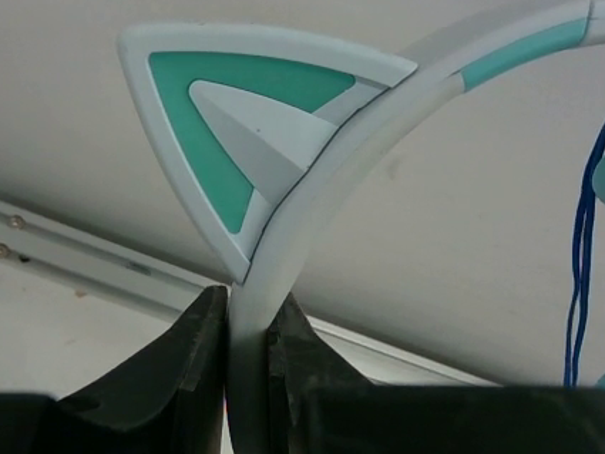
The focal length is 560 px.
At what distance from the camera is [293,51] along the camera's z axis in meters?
0.102

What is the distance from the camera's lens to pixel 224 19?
31.1 centimetres

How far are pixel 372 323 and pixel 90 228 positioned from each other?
29.7 cm

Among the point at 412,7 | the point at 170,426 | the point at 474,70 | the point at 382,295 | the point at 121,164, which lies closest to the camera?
the point at 170,426

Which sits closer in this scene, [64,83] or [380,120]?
[380,120]

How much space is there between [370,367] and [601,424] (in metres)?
0.543

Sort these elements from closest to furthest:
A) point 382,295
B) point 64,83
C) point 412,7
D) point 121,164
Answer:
1. point 412,7
2. point 64,83
3. point 121,164
4. point 382,295

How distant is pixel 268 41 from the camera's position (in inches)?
3.98

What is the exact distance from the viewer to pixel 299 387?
81 millimetres

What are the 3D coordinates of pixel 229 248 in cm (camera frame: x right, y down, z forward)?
(-1.5, 0.4, 11.0)

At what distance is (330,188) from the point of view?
10.7 cm

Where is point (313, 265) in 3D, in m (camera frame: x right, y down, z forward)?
(0.010, 0.035, 0.510)

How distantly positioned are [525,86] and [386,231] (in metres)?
0.168

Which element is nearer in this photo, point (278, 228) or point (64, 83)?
point (278, 228)

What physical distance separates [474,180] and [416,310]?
0.646ft

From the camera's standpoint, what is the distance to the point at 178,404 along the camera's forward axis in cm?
7.5

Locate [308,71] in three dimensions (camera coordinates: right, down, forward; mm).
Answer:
(1, -28, 103)

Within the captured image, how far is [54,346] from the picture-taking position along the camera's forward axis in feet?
1.435

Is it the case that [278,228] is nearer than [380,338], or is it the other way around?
[278,228]

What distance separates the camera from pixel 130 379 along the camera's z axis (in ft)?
0.278

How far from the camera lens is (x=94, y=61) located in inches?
13.98

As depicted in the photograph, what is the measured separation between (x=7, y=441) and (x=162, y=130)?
0.077 meters

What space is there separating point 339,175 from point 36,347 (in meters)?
0.407
